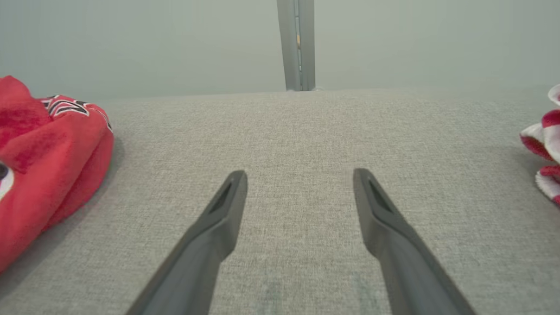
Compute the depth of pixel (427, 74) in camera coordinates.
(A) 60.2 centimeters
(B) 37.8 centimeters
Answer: A
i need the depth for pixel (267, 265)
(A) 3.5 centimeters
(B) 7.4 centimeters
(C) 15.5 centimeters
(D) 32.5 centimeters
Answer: C
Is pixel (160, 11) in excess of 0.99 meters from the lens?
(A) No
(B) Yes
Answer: A
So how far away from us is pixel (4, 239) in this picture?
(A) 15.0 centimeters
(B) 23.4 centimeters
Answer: A
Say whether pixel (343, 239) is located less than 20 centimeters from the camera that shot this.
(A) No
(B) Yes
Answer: B
